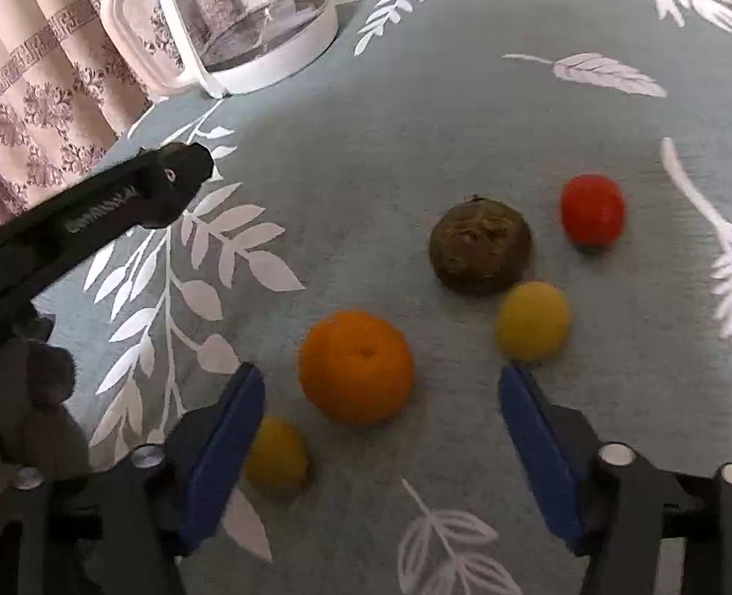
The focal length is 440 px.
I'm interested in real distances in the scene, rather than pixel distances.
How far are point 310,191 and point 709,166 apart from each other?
212 millimetres

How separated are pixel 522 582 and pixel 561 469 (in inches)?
2.50

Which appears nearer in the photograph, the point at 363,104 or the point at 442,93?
the point at 442,93

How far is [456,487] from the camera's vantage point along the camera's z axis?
0.133 m

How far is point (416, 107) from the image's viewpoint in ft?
0.820

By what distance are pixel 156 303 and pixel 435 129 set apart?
0.188 metres

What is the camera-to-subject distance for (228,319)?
0.680 ft

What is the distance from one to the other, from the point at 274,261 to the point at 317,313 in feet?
0.144

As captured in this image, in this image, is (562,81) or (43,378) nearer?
(43,378)

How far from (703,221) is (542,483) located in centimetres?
14.1

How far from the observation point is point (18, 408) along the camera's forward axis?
0.098 meters

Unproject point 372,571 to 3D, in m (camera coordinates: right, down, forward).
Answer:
(0.001, 0.091, 0.125)

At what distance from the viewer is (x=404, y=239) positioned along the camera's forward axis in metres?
0.198

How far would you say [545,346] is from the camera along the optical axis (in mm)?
137

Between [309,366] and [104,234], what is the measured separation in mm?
77

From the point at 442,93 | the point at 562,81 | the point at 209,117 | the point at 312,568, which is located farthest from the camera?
the point at 209,117

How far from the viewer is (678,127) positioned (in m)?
0.172

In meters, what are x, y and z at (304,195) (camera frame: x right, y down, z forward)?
(-0.035, -0.056, 0.239)

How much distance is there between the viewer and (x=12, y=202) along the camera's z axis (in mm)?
942

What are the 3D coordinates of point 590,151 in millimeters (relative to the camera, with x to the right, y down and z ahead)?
(109, -69, 185)

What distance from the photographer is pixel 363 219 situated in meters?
0.213

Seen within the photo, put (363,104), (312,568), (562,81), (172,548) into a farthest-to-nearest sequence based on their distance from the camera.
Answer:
(363,104)
(562,81)
(312,568)
(172,548)
